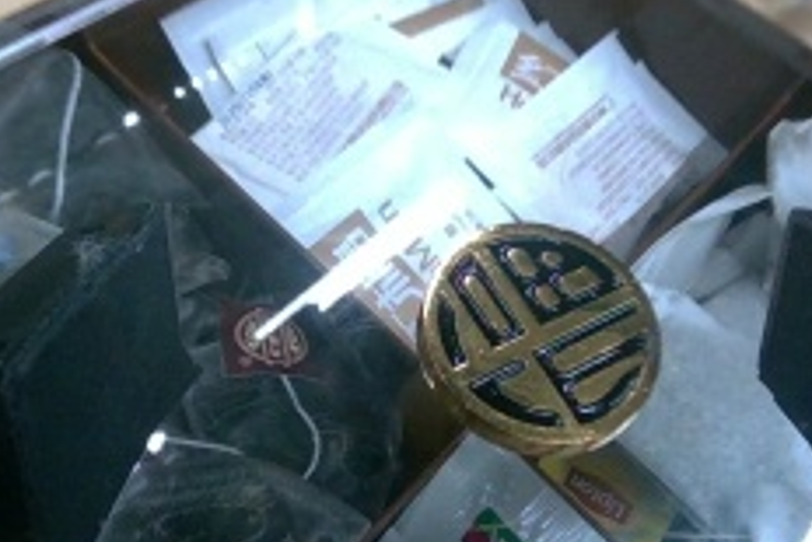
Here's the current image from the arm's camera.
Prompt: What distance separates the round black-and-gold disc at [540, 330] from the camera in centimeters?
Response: 10.1 cm.

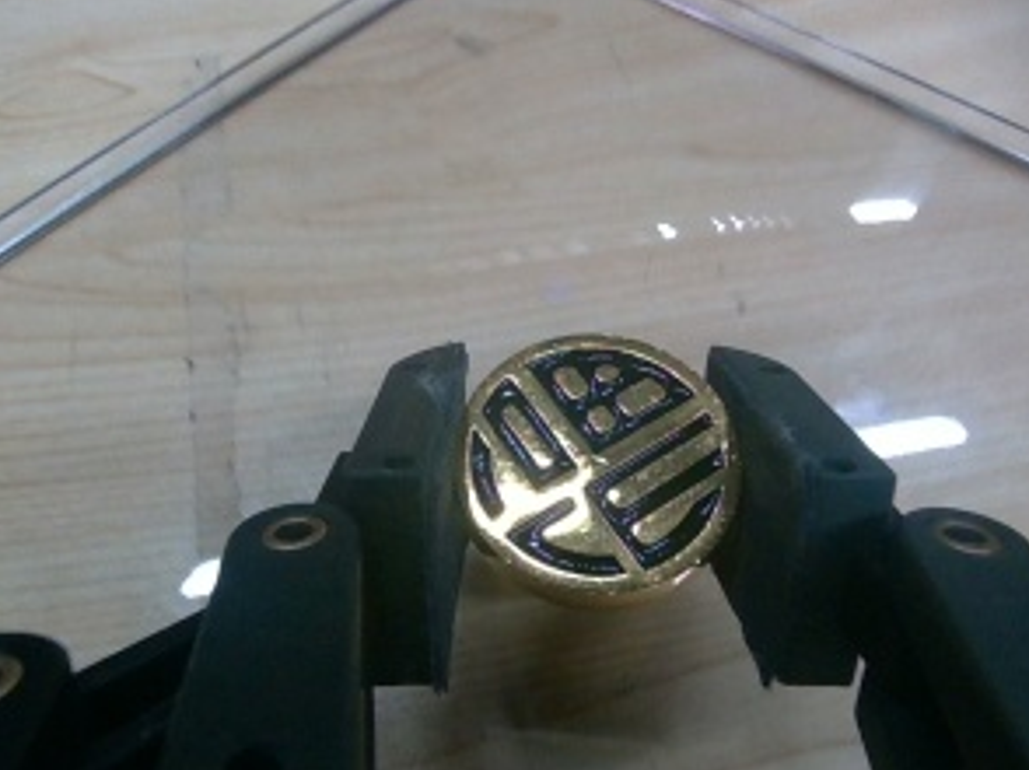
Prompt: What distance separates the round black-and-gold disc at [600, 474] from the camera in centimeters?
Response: 8.5 cm.

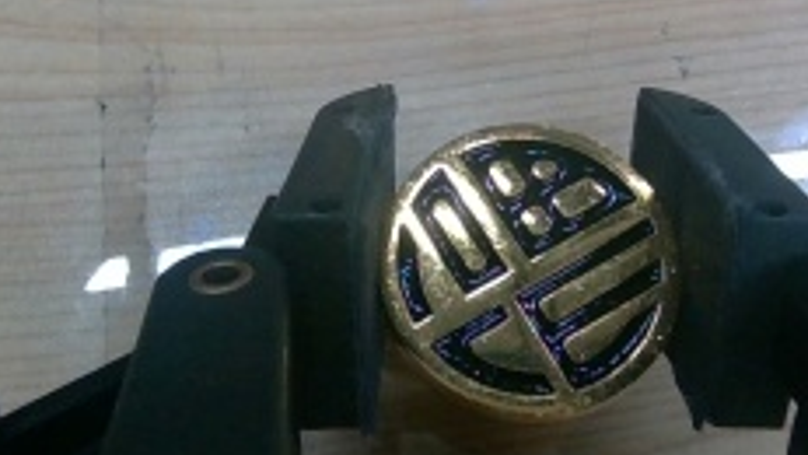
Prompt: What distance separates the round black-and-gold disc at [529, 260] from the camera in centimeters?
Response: 7.9 cm.

